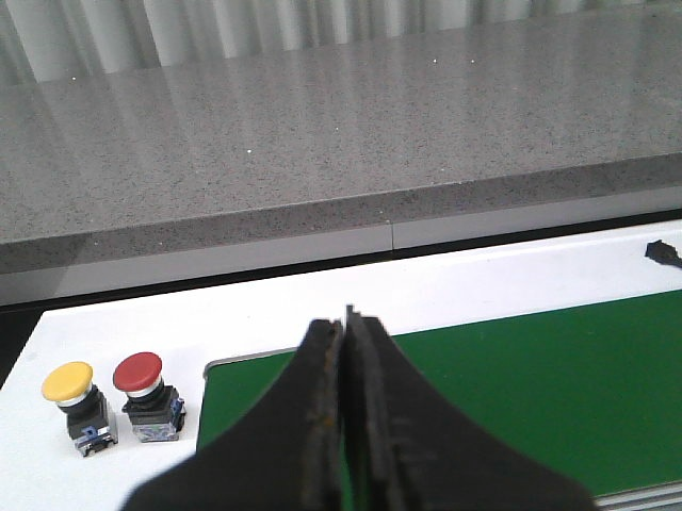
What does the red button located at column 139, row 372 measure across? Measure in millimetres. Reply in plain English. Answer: The true width of the red button located at column 139, row 372 is 38 millimetres.
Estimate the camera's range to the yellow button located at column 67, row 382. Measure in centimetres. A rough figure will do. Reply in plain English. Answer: From the lens, the yellow button located at column 67, row 382 is about 42 centimetres away.
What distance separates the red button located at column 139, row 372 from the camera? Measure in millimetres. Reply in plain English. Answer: The z-distance from the camera to the red button located at column 139, row 372 is 420 millimetres.
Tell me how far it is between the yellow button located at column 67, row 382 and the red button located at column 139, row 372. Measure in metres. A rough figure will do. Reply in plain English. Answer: The direct distance between the yellow button located at column 67, row 382 and the red button located at column 139, row 372 works out to 0.06 metres.
